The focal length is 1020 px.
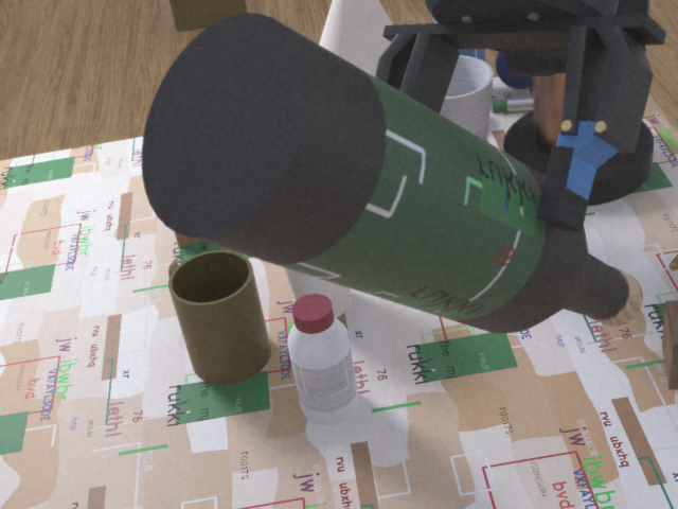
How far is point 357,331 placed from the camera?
87.7 cm

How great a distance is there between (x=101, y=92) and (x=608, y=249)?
202.3 centimetres

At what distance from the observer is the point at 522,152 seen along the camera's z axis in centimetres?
99.7

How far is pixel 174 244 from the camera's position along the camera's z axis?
3.318 feet

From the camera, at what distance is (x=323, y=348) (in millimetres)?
752

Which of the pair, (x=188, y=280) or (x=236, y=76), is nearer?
(x=236, y=76)

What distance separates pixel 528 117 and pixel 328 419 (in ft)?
1.378

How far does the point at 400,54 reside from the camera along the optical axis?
0.479 metres

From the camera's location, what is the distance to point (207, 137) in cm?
33.4

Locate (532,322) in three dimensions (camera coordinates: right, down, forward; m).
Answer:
(0.085, 0.030, 0.449)

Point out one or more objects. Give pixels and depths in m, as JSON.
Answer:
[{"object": "bottle", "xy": [359, 186], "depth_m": 0.331}, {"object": "mug", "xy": [224, 325], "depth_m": 0.808}, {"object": "battery", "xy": [513, 105], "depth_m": 1.114}]

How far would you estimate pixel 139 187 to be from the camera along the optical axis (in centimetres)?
110.2

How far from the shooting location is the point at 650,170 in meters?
0.994

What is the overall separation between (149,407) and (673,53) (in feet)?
6.544

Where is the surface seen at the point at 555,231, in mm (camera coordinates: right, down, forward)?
(90, -9, 425)

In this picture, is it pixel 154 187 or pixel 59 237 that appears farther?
pixel 59 237

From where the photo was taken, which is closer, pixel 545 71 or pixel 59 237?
pixel 545 71

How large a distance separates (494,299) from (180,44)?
257.5 centimetres
